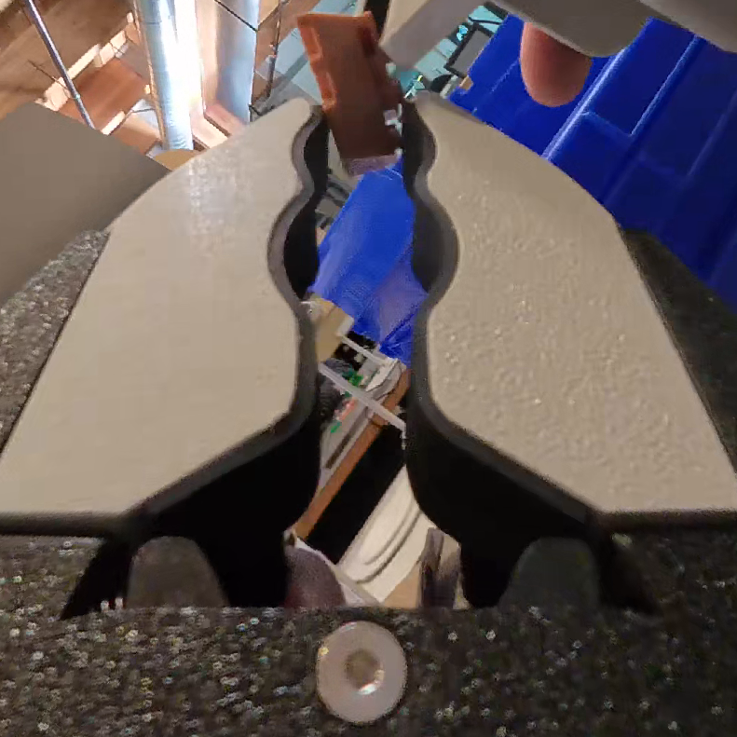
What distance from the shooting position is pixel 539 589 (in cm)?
6.4

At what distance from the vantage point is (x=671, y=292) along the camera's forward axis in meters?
0.086

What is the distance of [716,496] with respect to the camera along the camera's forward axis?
0.070 metres

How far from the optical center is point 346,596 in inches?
18.06

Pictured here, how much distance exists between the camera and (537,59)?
174mm

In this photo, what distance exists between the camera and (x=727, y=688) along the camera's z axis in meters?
0.057

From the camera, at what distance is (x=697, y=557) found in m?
0.067

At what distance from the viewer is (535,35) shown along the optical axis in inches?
6.74
